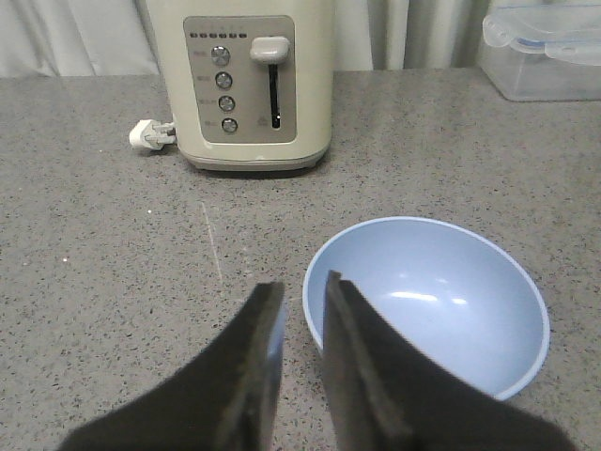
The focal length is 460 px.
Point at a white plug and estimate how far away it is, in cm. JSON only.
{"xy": [151, 135], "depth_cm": 46.4}
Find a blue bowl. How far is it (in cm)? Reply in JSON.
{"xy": [449, 290], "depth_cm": 31.5}
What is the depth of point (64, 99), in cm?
57.9
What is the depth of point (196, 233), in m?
0.384
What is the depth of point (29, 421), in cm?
26.5
